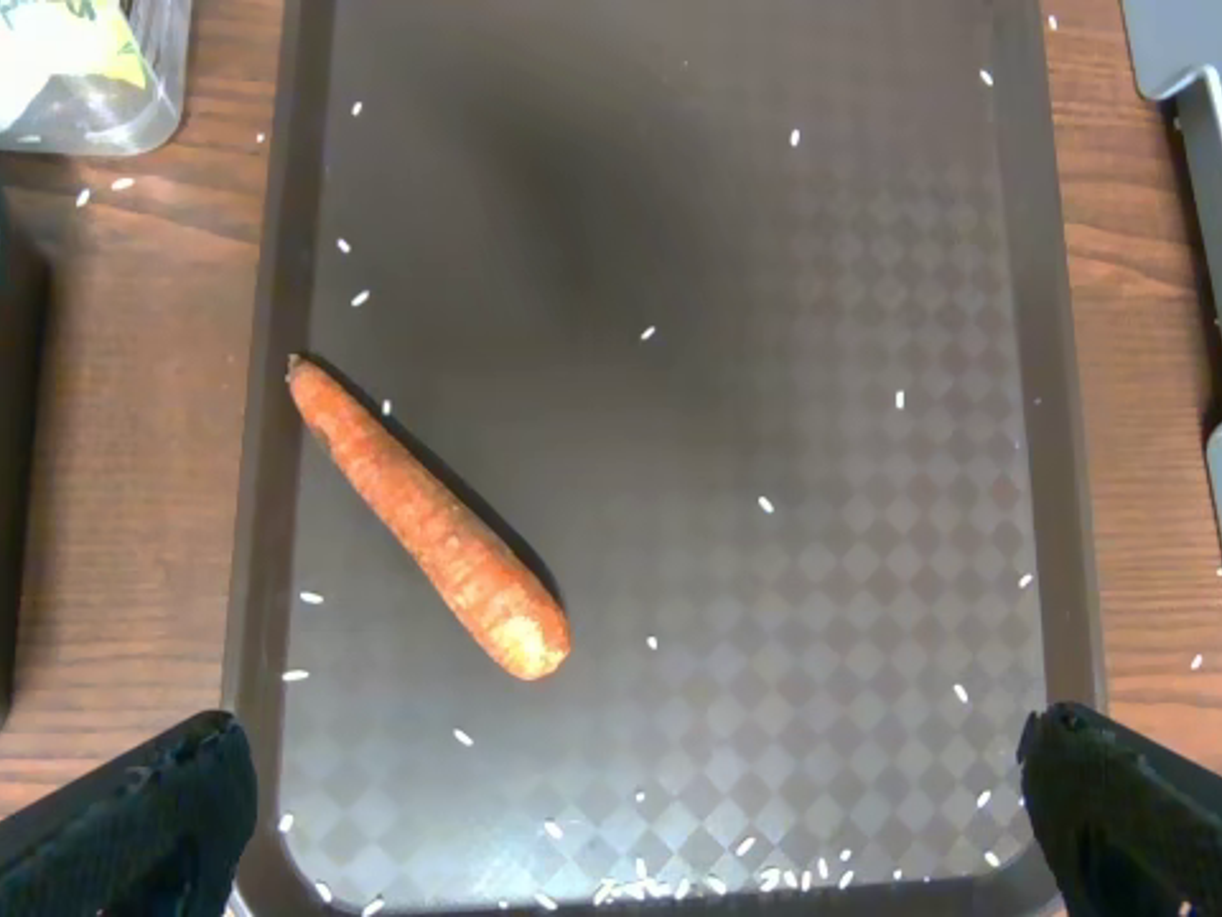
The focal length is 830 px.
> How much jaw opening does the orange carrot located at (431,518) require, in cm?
Roughly 2.1 cm
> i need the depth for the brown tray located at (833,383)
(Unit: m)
Roughly 0.315 m
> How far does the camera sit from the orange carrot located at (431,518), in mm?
Roughly 254 mm
